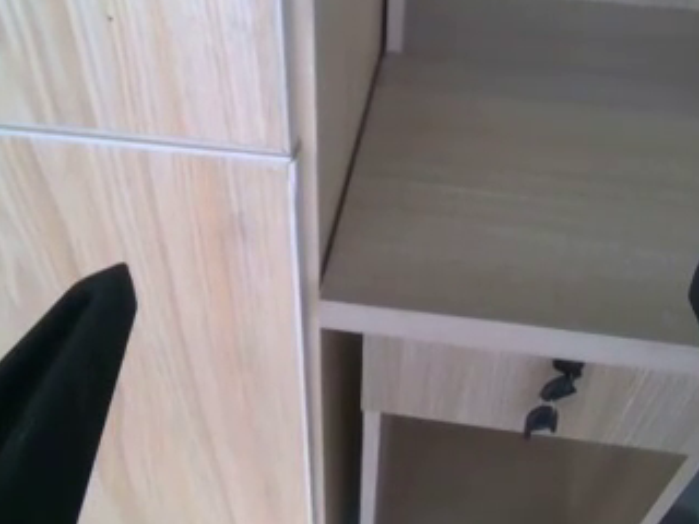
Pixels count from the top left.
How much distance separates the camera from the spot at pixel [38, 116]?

The camera is 440 millimetres from the spot at pixel [38, 116].

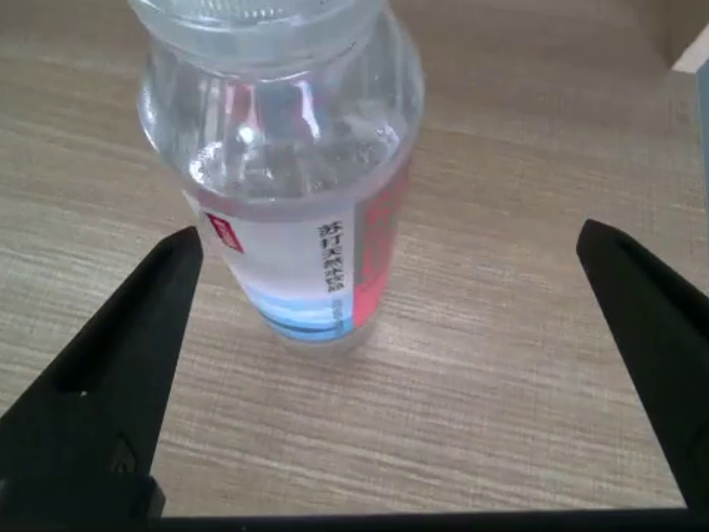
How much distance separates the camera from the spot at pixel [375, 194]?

The camera is 103 millimetres from the spot at pixel [375, 194].

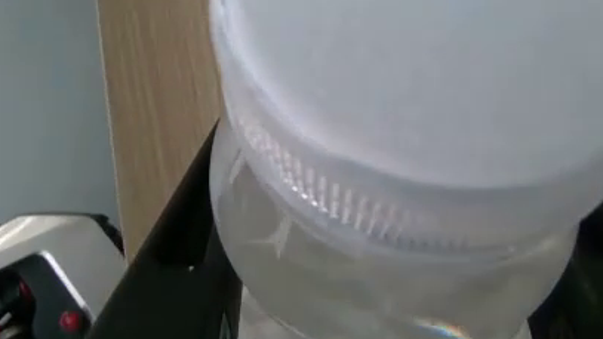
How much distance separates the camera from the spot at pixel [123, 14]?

The camera is 348 millimetres from the spot at pixel [123, 14].

